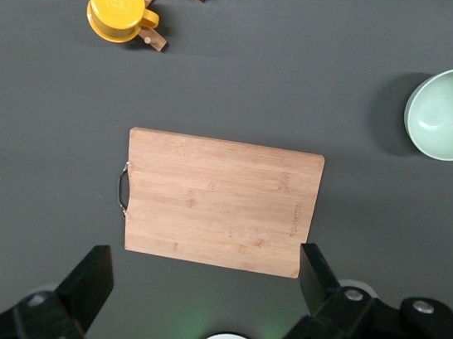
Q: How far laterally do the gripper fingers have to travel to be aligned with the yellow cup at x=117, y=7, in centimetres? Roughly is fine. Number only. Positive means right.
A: -13
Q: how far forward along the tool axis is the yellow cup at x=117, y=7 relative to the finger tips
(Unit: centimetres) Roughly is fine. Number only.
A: 26
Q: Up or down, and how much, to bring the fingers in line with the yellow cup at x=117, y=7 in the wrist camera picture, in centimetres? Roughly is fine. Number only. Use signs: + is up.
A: 21
